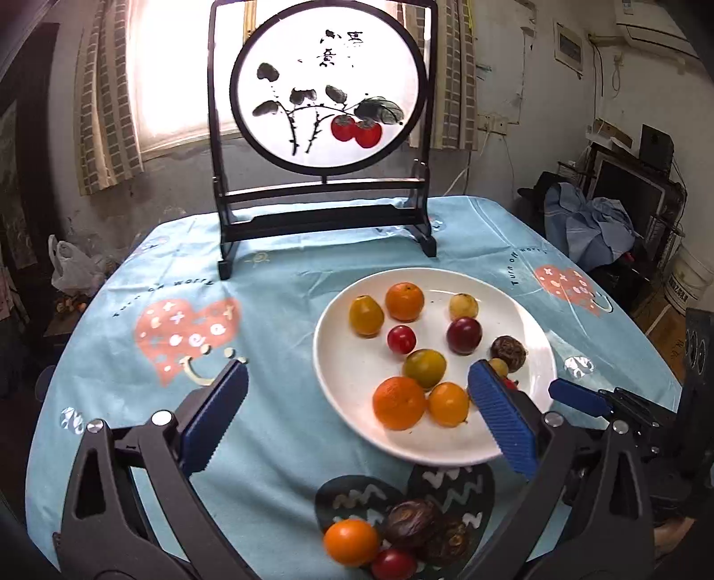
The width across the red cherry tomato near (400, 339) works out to 30mm.
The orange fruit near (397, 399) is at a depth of 199mm.
